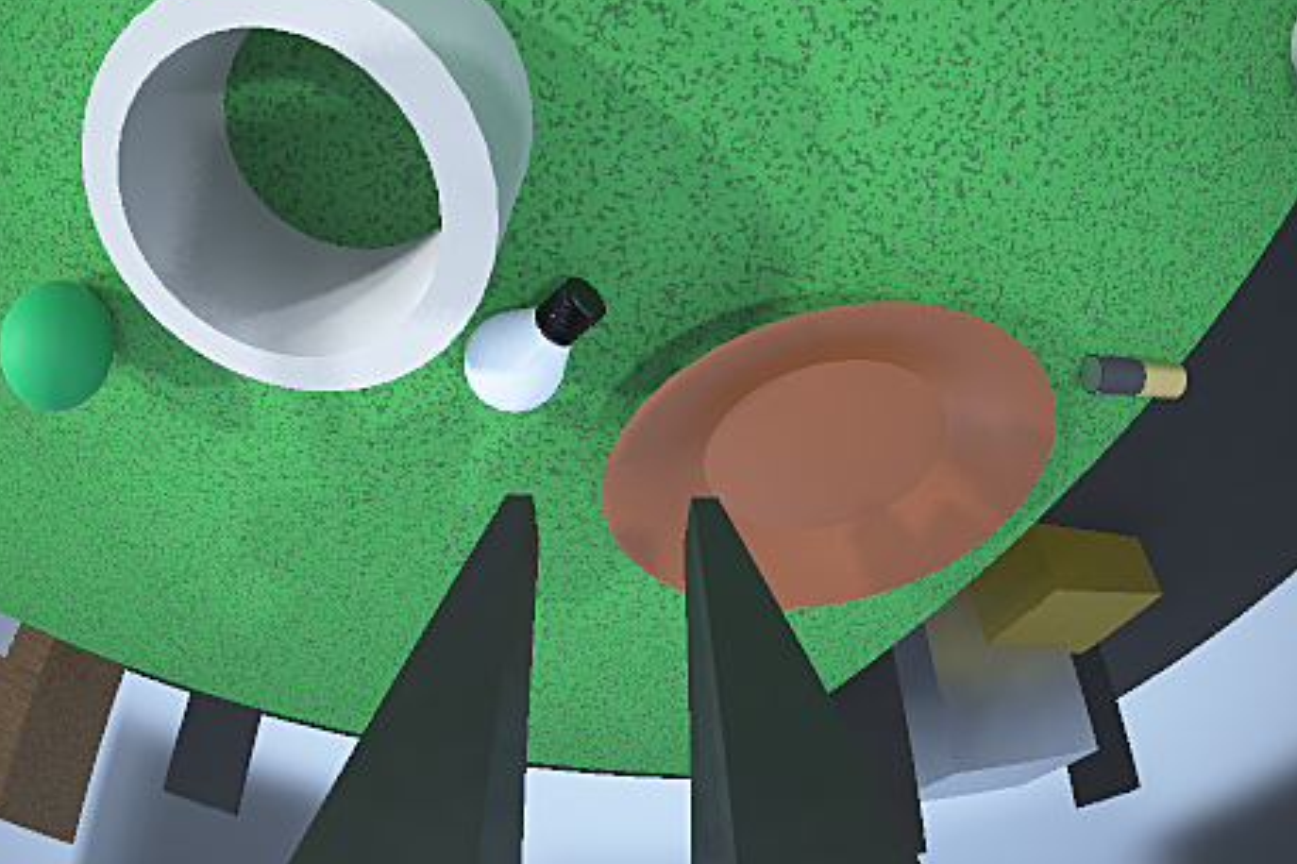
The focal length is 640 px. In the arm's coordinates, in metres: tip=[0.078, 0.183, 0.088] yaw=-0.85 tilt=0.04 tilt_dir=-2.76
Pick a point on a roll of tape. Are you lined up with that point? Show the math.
Roll of tape: at (230, 239)
Where the gripper would land: (619, 290)
Offset right in the picture ≈ -0.103 m
Offset up in the picture ≈ 0.032 m
Picture right, in the arm's axes = (cos(yaw), sin(yaw)) = (cos(-0.85), sin(-0.85)) = (0.660, -0.751)
Picture up, in the arm's axes = (-sin(yaw), cos(yaw)) = (0.751, 0.660)
Move = offset right × picture right + offset up × picture up = -0.103 × (0.660, -0.751) + 0.032 × (0.751, 0.660) = (-0.044, 0.098) m
Target = tip + move = (0.078, 0.183) + (-0.044, 0.098) = (0.034, 0.281) m
Distance to move = √((-0.044)² + 0.098²) = 0.107 m
Lined up (within 0.02 m)? 0.107 ≥ 0.02, so no
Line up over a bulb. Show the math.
Bulb: at (530, 347)
Where the gripper would land: (619, 290)
Offset right in the picture ≈ -0.022 m
Offset up in the picture ≈ -0.003 m
Picture right, in the arm's axes = (cos(yaw), sin(yaw)) = (cos(-0.85), sin(-0.85)) = (0.660, -0.751)
Picture up, in the arm's axes = (-sin(yaw), cos(yaw)) = (0.751, 0.660)
Move = offset right × picture right + offset up × picture up = -0.022 × (0.660, -0.751) + (-0.003) × (0.751, 0.660) = (-0.017, 0.015) m
Target = tip + move = (0.078, 0.183) + (-0.017, 0.015) = (0.061, 0.198) m
Distance to move = √((-0.017)² + 0.015²) = 0.023 m
Lined up already (within 0.02 m)? 0.023 ≥ 0.02, so no
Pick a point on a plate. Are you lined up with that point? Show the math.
Plate: at (836, 448)
Where the gripper would land: (619, 290)
Offset right in the picture ≈ 0.079 m
Offset up in the picture ≈ -0.060 m
Picture right, in the arm's axes = (cos(yaw), sin(yaw)) = (cos(-0.85), sin(-0.85)) = (0.660, -0.751)
Picture up, in the arm's axes = (-sin(yaw), cos(yaw)) = (0.751, 0.660)
Move = offset right × picture right + offset up × picture up = 0.079 × (0.660, -0.751) + (-0.060) × (0.751, 0.660) = (0.007, -0.099) m
Target = tip + move = (0.078, 0.183) + (0.007, -0.099) = (0.085, 0.084) m
Distance to move = √(0.007² + (-0.099)²) = 0.099 m
Lined up (within 0.02 m)? 0.099 ≥ 0.02, so no
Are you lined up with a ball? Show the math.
Ball: at (58, 347)
Where the gripper would land: (619, 290)
Offset right in the picture ≈ -0.179 m
Offset up in the picture ≈ 0.008 m, ignoring height (the point only appears below the landing spot because of the viewpoint)
Picture right, in the arm's axes = (cos(yaw), sin(yaw)) = (cos(-0.85), sin(-0.85)) = (0.660, -0.751)
Picture up, in the arm's axes = (-sin(yaw), cos(yaw)) = (0.751, 0.660)
Move = offset right × picture right + offset up × picture up = -0.179 × (0.660, -0.751) + 0.008 × (0.751, 0.660) = (-0.112, 0.140) m
Target = tip + move = (0.078, 0.183) + (-0.112, 0.140) = (-0.034, 0.323) m
Distance to move = √((-0.112)² + 0.140²) = 0.179 m
Lined up (within 0.02 m)? 0.179 ≥ 0.02, so no
